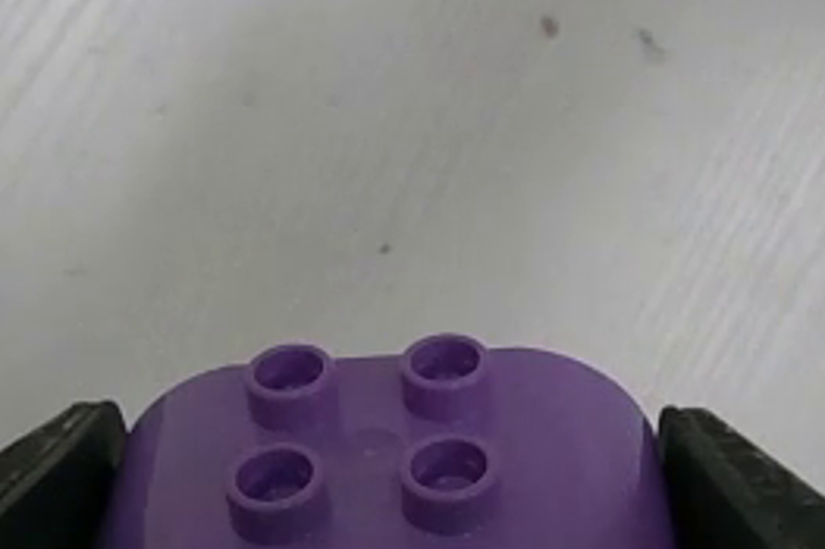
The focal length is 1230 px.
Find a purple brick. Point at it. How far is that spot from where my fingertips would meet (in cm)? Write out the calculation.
Where the fingertips would meet: pixel (387, 434), depth ≈ 14.9 cm
Purple brick: pixel (437, 519), depth ≈ 11.0 cm
Forward = object depth - fingertip depth = 11.0 - 14.9 = -3.9 cm
Right of the fingertips ≈ 0.6 cm
Down from the fingertips ≈ 0.3 cm
Straight-line distance = sqrt(forward^2 + right^2 + down^2) = sqrt((-3.9)^2 + 0.6^2 + 0.3^2) = 4.0 cm
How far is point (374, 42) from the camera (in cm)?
30.2
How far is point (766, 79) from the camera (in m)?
0.327
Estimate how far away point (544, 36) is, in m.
0.312
